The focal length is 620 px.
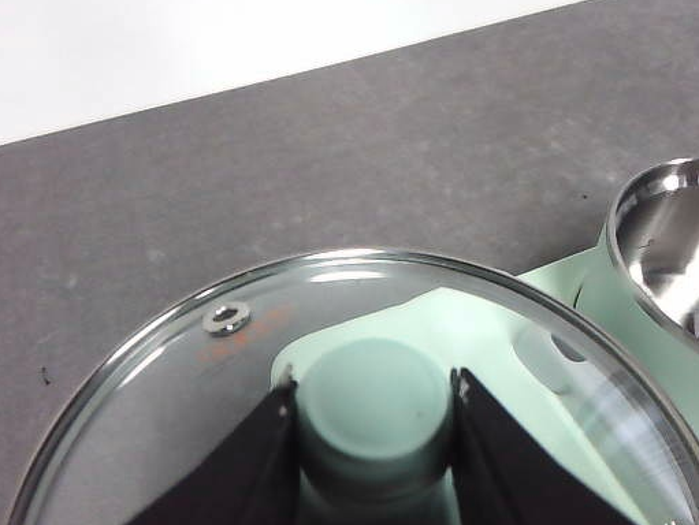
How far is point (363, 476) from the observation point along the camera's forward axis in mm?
104

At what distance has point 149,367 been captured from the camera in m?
0.170

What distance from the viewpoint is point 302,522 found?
0.380ft

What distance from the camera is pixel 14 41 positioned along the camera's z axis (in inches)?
21.52

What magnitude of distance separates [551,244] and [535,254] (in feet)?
0.065

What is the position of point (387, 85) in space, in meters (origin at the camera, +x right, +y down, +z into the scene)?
(0.041, -0.192, 0.667)

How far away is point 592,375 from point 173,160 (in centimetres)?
49.9

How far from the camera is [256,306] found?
0.598ft

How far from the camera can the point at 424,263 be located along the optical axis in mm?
194

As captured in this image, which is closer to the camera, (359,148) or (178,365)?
(178,365)

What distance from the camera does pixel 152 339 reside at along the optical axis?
0.174 meters

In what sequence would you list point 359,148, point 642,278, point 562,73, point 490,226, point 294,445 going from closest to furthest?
point 294,445
point 642,278
point 490,226
point 359,148
point 562,73

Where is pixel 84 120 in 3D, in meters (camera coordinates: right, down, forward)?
(-0.262, -0.141, 0.627)

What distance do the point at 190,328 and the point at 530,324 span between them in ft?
0.318

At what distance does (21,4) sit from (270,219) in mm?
272

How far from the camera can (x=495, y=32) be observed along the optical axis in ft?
2.411

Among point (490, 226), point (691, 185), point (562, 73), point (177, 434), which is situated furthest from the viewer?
point (562, 73)

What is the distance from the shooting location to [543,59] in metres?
0.696

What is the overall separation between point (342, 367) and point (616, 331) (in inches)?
10.35

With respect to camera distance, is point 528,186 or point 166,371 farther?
point 528,186

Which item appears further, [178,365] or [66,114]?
[66,114]

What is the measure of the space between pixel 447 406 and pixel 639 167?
1.807 ft

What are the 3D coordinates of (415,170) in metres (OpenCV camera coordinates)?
(0.062, -0.087, 0.579)
